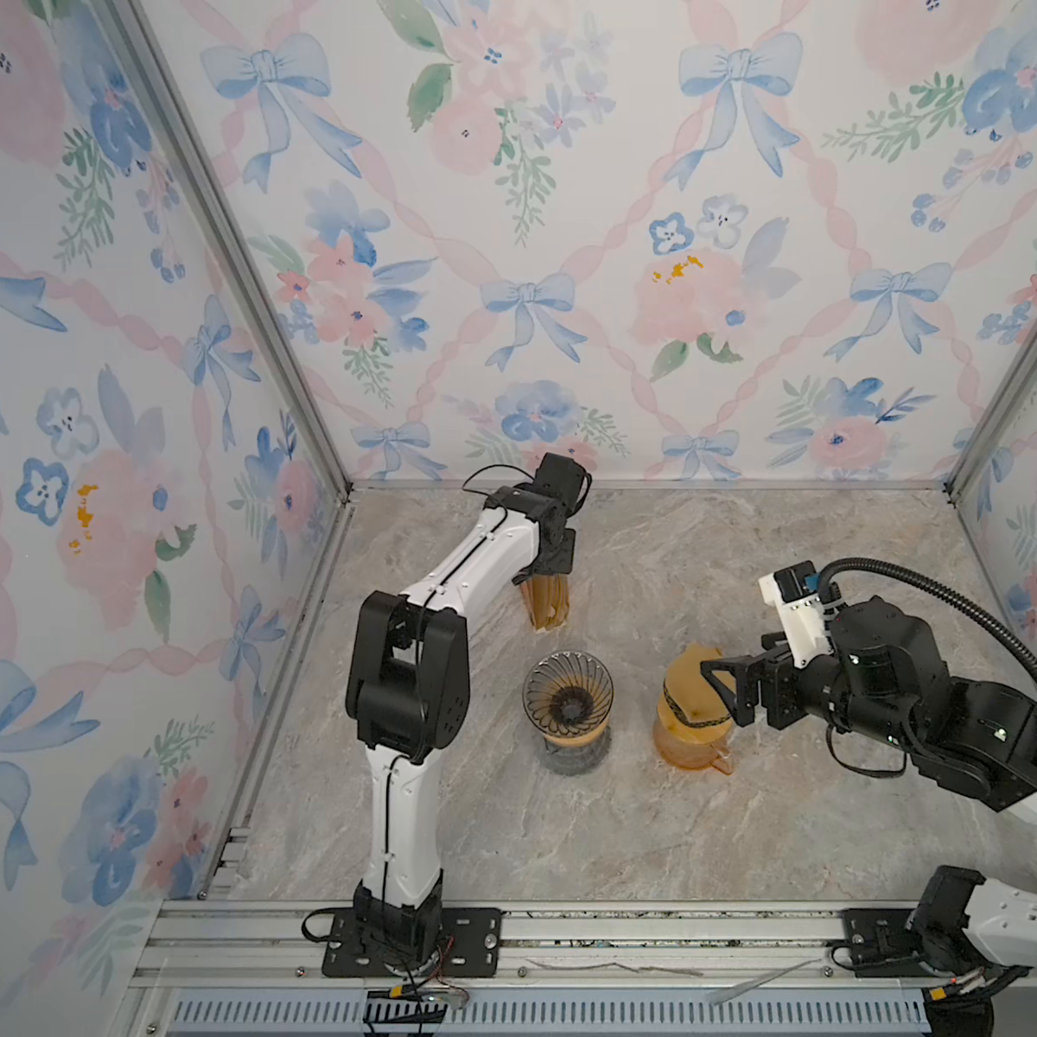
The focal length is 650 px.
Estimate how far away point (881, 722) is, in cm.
52.7
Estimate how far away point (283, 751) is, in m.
0.910
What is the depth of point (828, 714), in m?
0.571
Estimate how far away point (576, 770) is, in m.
0.870
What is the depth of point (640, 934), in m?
0.770
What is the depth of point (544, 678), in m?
0.809
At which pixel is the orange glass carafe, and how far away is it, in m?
(696, 755), 0.900 m
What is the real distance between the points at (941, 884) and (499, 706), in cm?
59.6
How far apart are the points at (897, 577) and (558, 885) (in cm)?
58.4
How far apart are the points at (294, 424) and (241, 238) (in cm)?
30.7
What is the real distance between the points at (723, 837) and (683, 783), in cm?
8.5
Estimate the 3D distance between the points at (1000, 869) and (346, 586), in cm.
104.6
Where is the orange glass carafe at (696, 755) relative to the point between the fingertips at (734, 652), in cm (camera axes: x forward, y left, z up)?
20.9, 1.3, -17.7
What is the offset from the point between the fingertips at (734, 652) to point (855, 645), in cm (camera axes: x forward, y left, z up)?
-20.0, -5.4, 3.6
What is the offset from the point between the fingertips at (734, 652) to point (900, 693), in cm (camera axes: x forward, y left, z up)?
-19.2, -9.1, -0.2
